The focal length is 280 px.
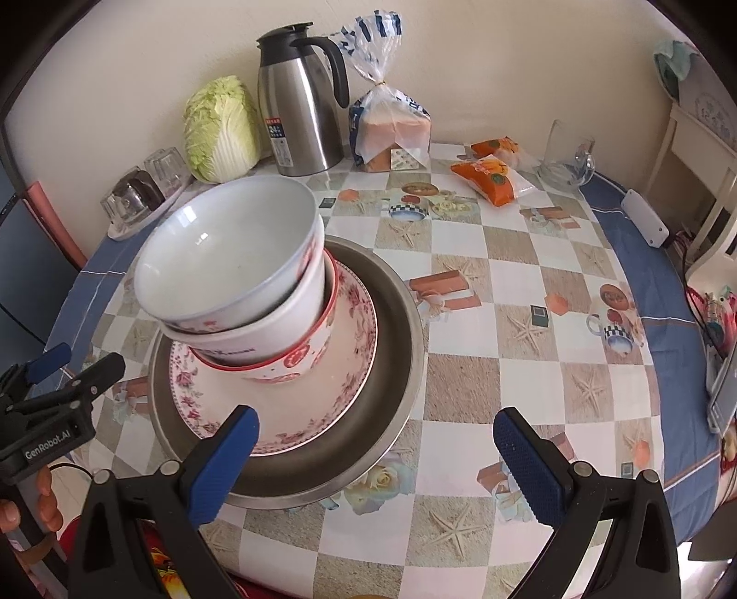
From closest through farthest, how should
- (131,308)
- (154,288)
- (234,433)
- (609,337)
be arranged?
(234,433) → (154,288) → (609,337) → (131,308)

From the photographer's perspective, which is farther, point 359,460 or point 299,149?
point 299,149

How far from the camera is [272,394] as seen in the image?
206mm

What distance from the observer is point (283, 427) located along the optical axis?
0.185 m

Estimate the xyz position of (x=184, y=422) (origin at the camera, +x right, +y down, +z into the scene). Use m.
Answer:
(-0.140, 0.073, 0.166)

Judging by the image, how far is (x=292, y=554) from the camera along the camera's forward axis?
0.162 meters

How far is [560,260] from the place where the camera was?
0.965ft

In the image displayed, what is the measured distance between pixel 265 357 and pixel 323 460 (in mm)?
77

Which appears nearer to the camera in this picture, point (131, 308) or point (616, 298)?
point (616, 298)

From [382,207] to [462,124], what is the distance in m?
0.292

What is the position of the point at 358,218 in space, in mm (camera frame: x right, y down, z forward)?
(-20, -139, 352)

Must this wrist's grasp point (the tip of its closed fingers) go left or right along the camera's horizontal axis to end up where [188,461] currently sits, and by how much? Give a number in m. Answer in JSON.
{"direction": "left", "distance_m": 0.058}

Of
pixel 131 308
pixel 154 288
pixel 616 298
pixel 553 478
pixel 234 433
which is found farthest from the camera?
pixel 131 308

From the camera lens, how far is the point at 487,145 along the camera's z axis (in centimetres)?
39.3

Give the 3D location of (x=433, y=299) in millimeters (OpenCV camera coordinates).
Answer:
(59, -25, 278)

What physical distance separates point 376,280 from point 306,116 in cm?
33.1

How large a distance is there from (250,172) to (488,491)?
0.624 meters

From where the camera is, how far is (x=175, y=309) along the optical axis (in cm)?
12.8

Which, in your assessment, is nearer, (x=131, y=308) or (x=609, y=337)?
(x=609, y=337)

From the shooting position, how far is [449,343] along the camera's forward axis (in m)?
0.253

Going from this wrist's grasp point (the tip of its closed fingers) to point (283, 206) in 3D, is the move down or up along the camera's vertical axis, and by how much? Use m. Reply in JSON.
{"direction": "up", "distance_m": 0.109}

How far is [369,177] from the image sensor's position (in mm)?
404

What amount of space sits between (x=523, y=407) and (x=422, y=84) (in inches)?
21.22

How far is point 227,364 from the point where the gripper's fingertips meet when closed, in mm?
90

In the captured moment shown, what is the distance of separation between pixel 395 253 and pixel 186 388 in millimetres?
254

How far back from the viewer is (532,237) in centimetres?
31.6

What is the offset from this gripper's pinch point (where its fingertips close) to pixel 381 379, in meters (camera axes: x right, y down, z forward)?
(0.004, 0.001, 0.062)
